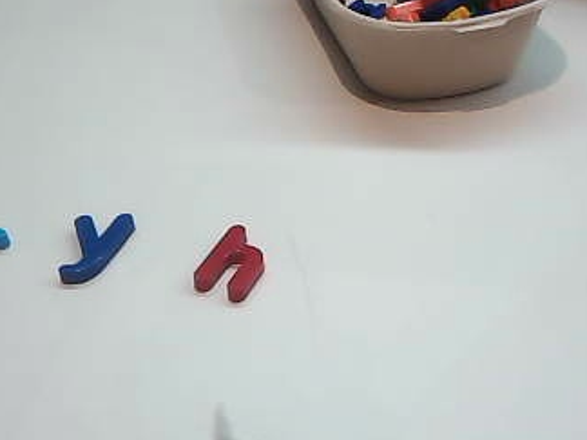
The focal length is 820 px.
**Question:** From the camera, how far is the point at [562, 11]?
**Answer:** approximately 447 millimeters

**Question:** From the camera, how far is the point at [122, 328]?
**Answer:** approximately 286 millimeters

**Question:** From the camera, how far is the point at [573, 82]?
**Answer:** approximately 390 millimeters

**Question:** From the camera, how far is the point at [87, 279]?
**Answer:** approximately 305 millimeters

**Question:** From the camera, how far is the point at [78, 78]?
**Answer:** approximately 417 millimeters

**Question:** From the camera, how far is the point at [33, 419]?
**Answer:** approximately 260 millimeters

